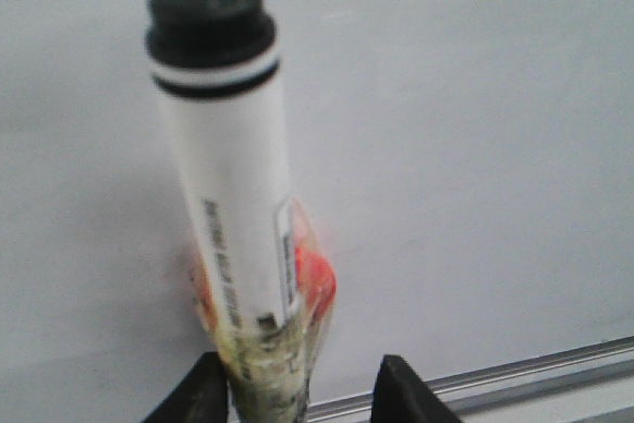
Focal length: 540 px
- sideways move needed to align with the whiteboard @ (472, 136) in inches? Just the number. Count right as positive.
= 1.4
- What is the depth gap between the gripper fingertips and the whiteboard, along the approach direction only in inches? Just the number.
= 0.6
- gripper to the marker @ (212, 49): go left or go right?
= left
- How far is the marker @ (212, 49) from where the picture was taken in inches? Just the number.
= 2.4
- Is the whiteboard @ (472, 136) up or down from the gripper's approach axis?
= up
